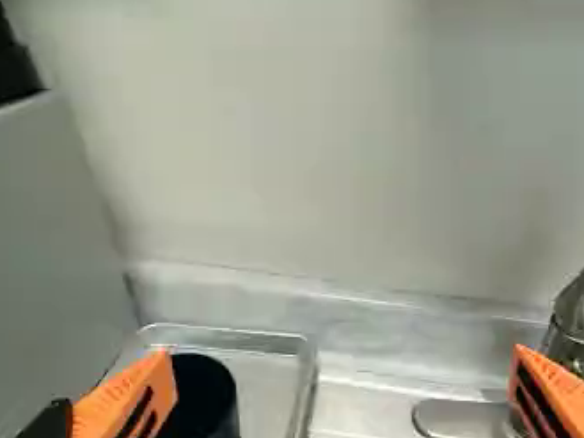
Check which of point (327, 357) and point (451, 80) is farther from the camera.
point (327, 357)
Determine the distance from point (119, 23) to point (370, 48). Answer in inches. Leave out the unit.
9.5
What's nearer the camera in this picture, point (370, 48) or point (25, 16)?
point (370, 48)
What distance separates point (119, 23) from the camera in inches? Leave out the unit.
17.5
